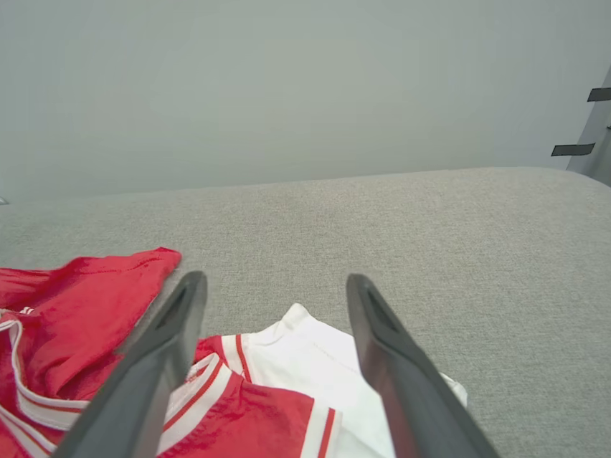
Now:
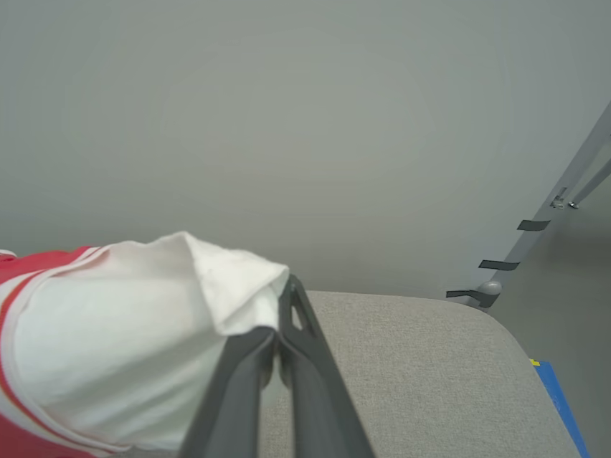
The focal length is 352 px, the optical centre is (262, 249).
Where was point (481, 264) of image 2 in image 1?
[554, 150]
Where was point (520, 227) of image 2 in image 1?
[590, 98]
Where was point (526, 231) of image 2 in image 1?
[598, 102]
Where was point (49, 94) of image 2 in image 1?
[117, 31]
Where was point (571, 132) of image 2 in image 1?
out of view
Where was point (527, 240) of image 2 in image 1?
[600, 115]
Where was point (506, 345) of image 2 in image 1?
[603, 185]
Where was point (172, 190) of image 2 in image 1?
[233, 115]
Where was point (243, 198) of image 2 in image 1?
[302, 112]
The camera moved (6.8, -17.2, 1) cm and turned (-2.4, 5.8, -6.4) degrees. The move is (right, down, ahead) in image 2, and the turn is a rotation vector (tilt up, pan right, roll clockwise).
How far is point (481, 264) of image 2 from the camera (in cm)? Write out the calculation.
Match in image 1: (554, 150)
Lens distortion: too large to triangulate
Depth by eye ~ 64.1 cm
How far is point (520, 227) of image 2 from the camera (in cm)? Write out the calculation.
Match in image 1: (590, 98)
Lens distortion: too large to triangulate
Depth by eye ~ 57.7 cm
